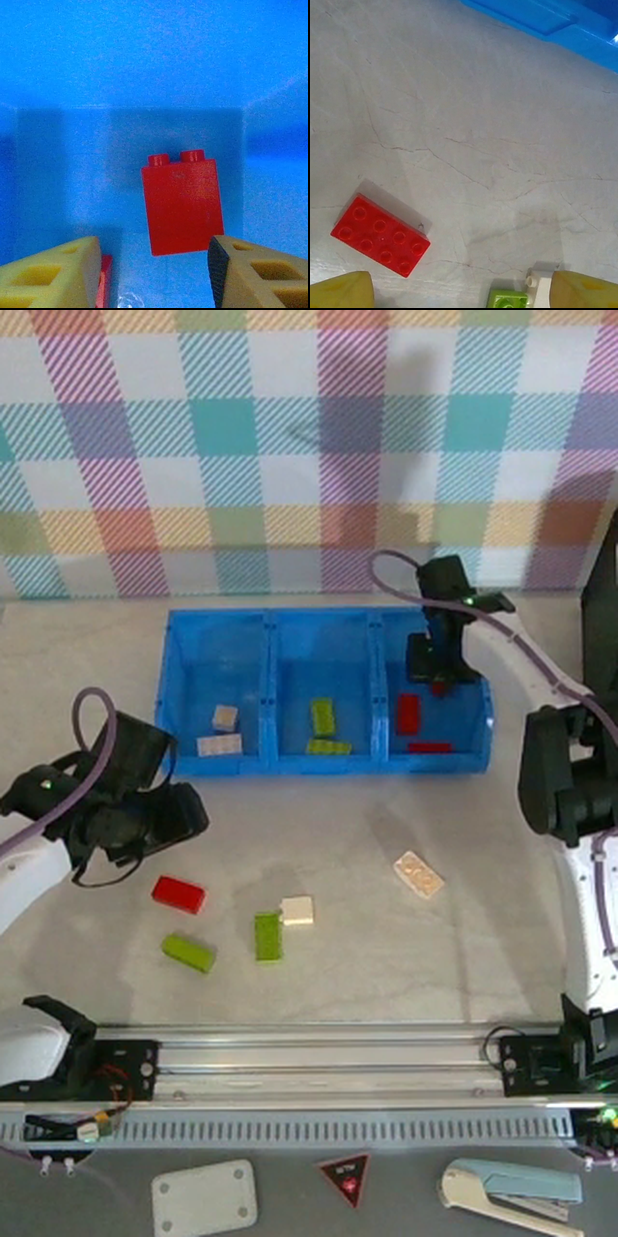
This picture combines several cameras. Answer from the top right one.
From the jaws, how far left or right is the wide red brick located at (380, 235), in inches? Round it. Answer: left by 2 inches
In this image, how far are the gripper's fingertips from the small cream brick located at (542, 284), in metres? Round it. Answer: 0.19 metres
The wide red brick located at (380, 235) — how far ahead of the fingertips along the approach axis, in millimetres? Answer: 100 millimetres
